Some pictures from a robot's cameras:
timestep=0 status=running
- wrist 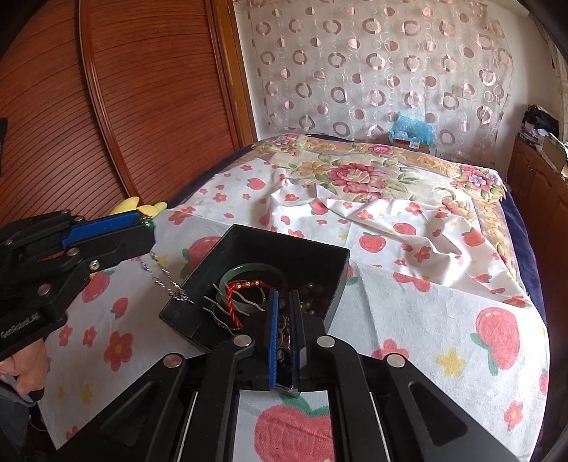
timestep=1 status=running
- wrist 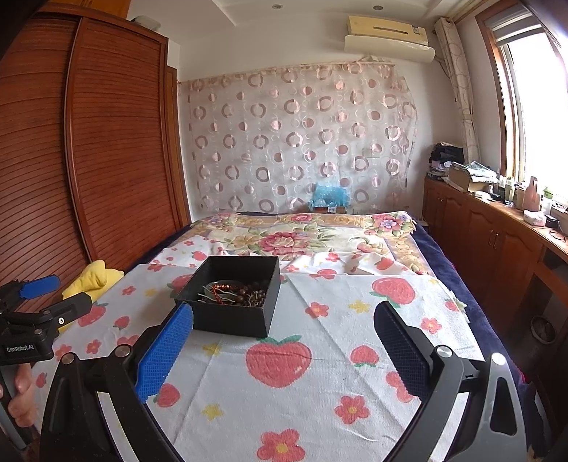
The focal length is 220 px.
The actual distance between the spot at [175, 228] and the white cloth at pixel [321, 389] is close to 55.6 inches.
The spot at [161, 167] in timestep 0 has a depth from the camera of 33.7 inches.
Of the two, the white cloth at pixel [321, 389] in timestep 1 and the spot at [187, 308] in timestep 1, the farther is the white cloth at pixel [321, 389] in timestep 1.
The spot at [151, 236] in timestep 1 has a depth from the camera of 44.1 inches.
